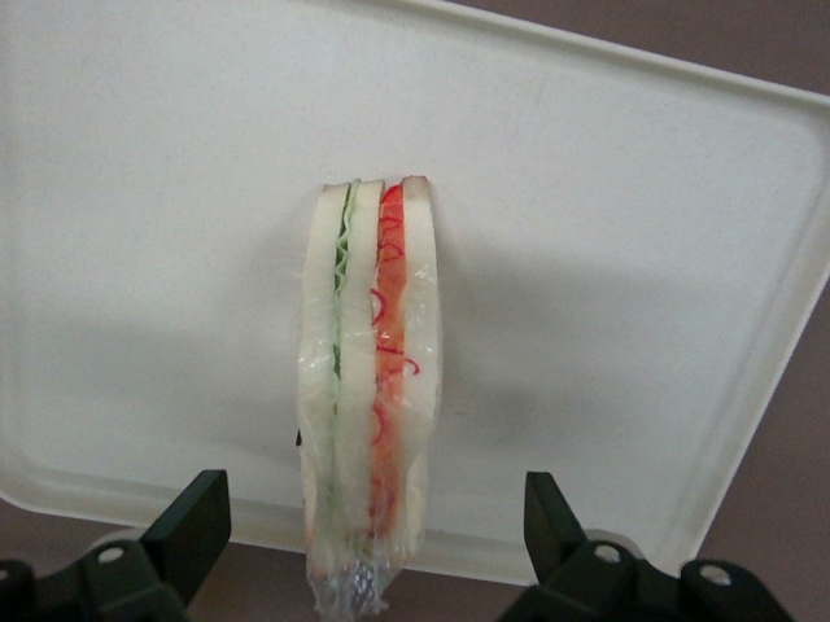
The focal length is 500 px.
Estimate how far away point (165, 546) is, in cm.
11.2
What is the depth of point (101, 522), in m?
0.271
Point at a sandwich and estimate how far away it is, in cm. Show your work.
Location: (368, 447)
Edge pixels: (296, 399), (438, 399)
Apparent size = 438 - 296 = 142 px
True size: about 4.8 cm
Depth = focal length * true size / apparent size = 500 * 4.8 / 142 = 16.9 cm
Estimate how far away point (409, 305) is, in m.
0.185
